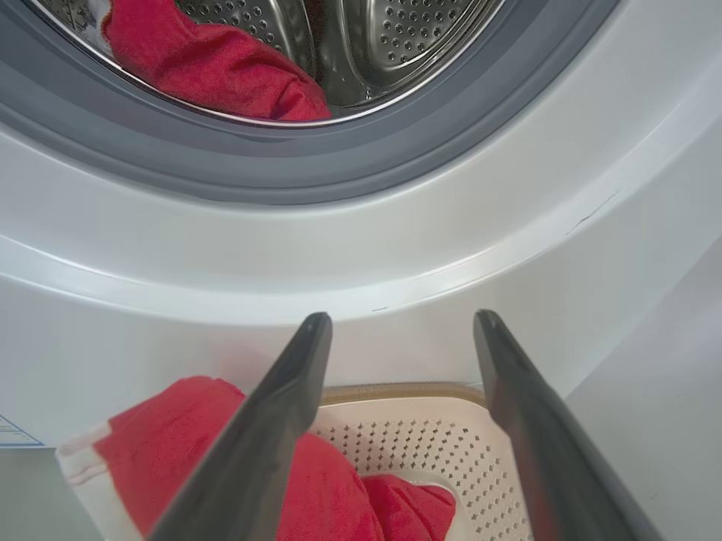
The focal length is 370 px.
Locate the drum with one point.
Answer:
[386,45]

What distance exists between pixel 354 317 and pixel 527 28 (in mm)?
196

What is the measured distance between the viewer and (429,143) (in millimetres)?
195

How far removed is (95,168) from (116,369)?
0.159 m

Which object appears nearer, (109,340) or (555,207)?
(555,207)

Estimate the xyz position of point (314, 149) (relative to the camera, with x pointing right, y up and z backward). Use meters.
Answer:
(-0.025, 0.068, -0.209)

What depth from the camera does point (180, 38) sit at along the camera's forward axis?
0.222 metres

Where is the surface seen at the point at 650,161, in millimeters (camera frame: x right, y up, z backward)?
(163, 61, -185)

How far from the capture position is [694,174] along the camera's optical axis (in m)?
0.191

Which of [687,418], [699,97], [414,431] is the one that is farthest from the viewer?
[687,418]

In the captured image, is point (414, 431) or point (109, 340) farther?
point (414, 431)

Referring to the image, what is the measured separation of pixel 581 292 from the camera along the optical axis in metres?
0.259

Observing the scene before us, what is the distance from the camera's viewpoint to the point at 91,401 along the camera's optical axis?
31.6 centimetres

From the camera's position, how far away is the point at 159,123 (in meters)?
0.224

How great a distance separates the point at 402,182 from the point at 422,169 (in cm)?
1.4

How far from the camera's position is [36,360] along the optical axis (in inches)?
10.78

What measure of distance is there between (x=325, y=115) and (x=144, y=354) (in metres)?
0.210

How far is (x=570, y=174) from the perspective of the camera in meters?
0.200
